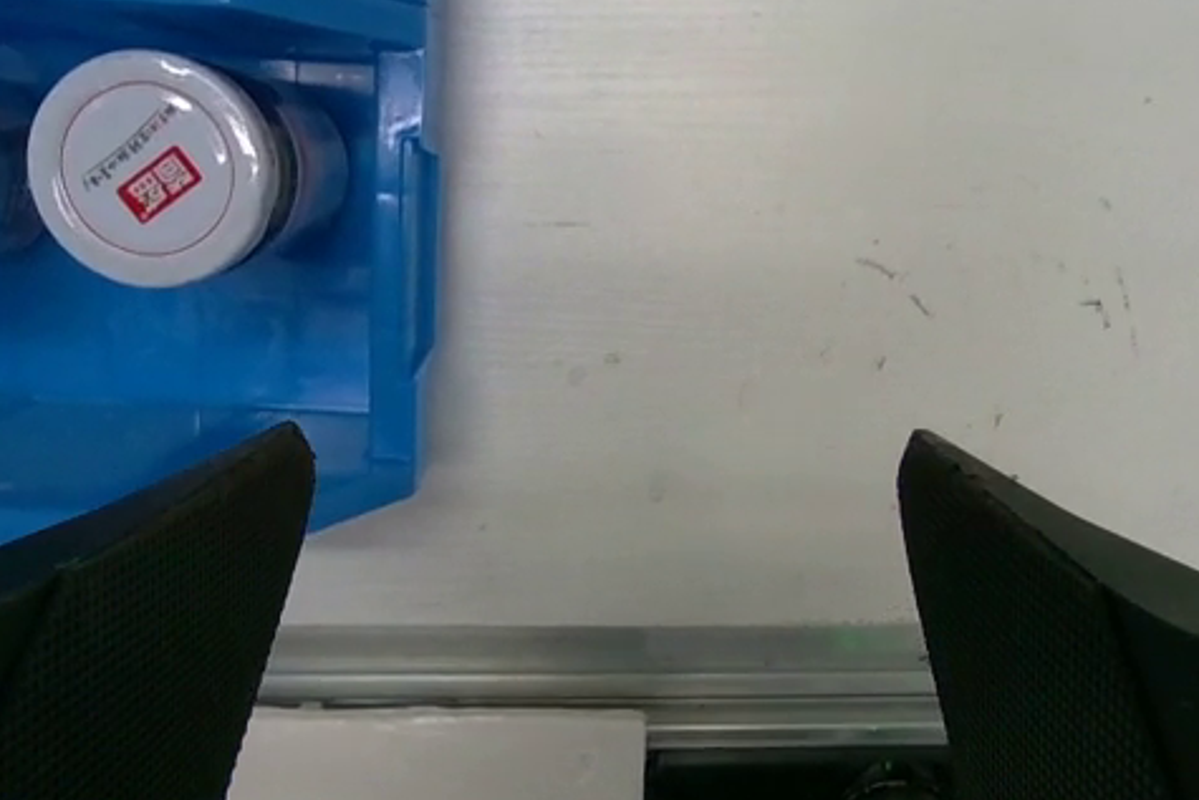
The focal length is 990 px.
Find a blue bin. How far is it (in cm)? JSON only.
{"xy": [13, 389], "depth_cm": 35.8}
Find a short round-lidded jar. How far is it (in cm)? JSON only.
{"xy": [175, 170], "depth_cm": 25.3}
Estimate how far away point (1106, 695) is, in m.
0.083
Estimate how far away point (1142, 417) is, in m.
0.378
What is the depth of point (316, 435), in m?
0.345
